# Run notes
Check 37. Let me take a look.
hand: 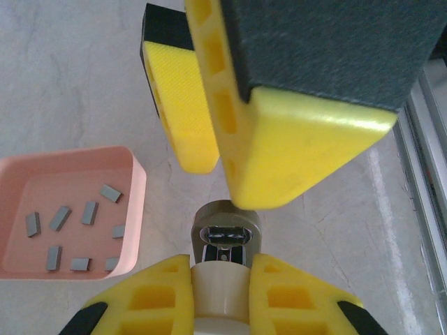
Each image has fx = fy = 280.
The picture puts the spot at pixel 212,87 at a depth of 6.1 cm.
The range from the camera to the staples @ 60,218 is 30.6 cm.
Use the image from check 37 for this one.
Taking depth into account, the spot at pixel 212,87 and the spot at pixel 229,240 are 5.5 cm apart.
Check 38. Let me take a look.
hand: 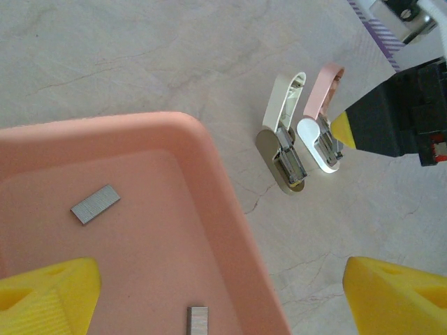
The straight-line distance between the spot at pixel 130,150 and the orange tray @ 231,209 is 8.2 cm.
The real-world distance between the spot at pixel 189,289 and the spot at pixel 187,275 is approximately 0.8 cm.
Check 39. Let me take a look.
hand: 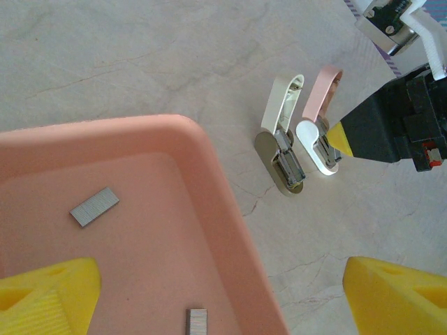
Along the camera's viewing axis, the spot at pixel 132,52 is 23.6 cm out.
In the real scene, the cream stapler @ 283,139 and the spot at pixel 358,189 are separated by 13.2 cm, point to point.
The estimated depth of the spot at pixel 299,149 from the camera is 29.3 cm.
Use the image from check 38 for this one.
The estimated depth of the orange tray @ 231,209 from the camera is 17.5 cm.
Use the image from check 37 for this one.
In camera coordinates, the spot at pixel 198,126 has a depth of 12.8 cm.
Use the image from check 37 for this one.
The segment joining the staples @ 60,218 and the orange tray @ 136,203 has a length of 10.3 cm.
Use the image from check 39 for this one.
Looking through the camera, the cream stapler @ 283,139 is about 24.9 cm away.
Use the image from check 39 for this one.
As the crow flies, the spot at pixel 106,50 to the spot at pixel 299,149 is 20.7 cm.
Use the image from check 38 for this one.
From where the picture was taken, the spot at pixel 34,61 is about 19.0 cm away.
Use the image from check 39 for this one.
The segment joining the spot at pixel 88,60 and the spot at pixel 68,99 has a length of 4.1 cm.
